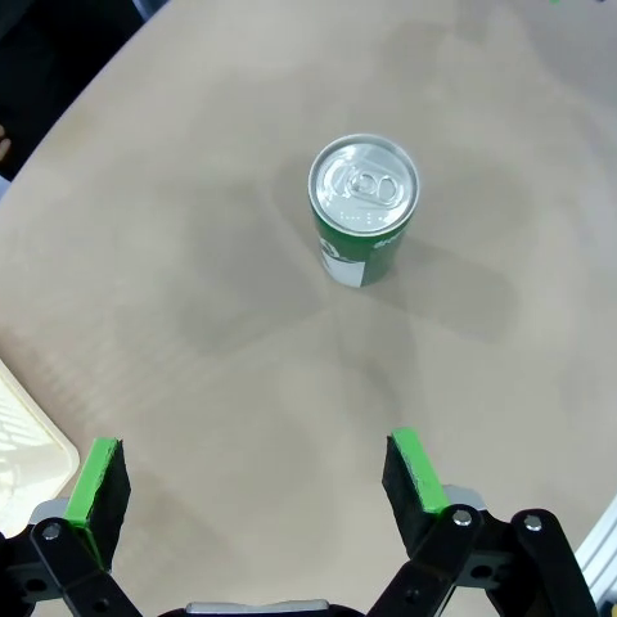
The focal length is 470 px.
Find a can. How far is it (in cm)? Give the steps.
Position in the image: (363, 183)
Opposite edges: (315, 219), (417, 197)
Size in pixels = sqrt((417 - 315)^2 + (219 - 197)^2) = 104 px
Actual size: about 5.0 cm
Depth = focal length * actual size / size in pixels = 470 * 5.0 / 104 = 22.6 cm
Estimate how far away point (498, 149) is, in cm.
32.4
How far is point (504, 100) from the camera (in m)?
0.33
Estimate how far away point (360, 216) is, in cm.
20.8
